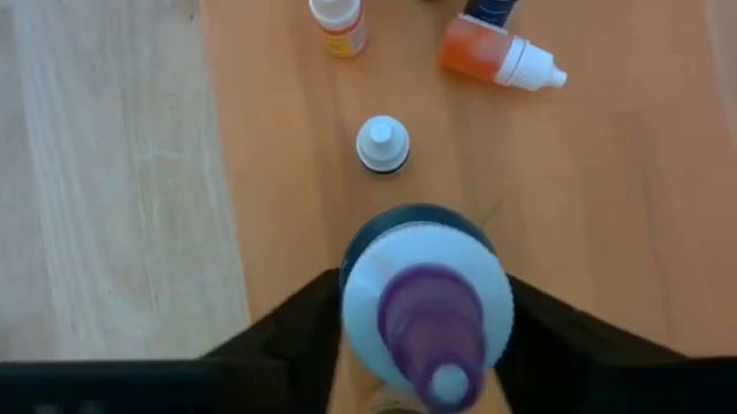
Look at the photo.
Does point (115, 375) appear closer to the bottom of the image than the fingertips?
Yes.
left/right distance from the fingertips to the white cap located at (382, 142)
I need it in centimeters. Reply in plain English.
To be in line with the white cap located at (382, 142), the fingertips should slide 0.7 cm to the left.
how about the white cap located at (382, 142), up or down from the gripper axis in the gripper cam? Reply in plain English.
In the camera picture, the jaws need to travel toward the white cap located at (382, 142) by going up.
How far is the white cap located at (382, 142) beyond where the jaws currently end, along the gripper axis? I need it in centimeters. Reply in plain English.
The remaining forward travel before the fingers are even with the white cap located at (382, 142) is 1.9 cm.
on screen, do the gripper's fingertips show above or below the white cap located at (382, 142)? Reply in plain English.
The gripper's fingertips appear below the white cap located at (382, 142) in the camera image.
